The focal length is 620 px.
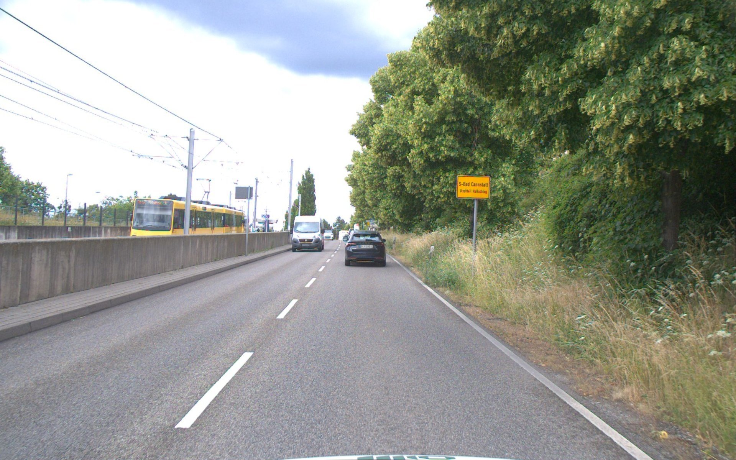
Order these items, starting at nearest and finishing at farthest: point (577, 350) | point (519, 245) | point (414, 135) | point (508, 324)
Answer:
point (577, 350)
point (508, 324)
point (519, 245)
point (414, 135)

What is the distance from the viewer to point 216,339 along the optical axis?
342 inches

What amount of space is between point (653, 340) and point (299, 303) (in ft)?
25.9

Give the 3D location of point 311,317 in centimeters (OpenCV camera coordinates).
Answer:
(-111, 153, 1092)

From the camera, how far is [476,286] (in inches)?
628

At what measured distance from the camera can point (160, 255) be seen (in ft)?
59.1

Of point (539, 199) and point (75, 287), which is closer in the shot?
point (75, 287)

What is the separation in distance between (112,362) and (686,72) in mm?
7090

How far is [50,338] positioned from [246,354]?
321 centimetres

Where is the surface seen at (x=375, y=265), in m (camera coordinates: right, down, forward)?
(0.05, 1.60, 26.23)

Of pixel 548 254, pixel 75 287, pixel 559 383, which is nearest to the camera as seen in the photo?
pixel 559 383

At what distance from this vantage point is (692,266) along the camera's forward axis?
9.09m

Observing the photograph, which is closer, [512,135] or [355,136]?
[512,135]

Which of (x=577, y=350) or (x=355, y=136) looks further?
(x=355, y=136)

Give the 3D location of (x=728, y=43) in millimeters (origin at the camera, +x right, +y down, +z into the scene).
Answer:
(4064, -1996, 7107)

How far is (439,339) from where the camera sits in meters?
8.86

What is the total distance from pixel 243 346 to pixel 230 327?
165 cm

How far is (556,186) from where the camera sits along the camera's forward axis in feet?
53.0

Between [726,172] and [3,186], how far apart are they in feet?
138

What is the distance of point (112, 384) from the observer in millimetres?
6101

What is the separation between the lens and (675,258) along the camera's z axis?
938 centimetres

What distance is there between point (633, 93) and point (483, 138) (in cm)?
2025

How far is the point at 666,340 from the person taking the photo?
19.9 ft
